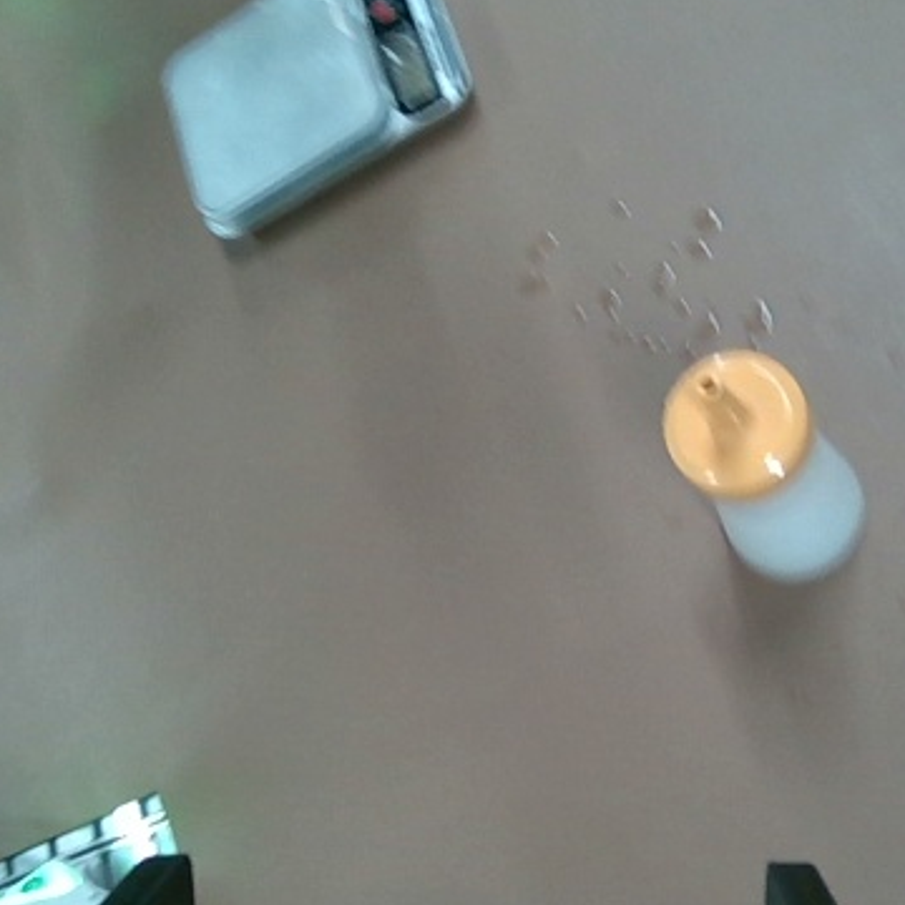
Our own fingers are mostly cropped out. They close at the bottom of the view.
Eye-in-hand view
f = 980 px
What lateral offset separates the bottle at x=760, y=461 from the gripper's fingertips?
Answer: right: 8.7 centimetres
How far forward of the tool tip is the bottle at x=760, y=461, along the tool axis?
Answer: 19.3 centimetres
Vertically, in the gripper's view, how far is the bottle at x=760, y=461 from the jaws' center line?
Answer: up: 6.1 centimetres
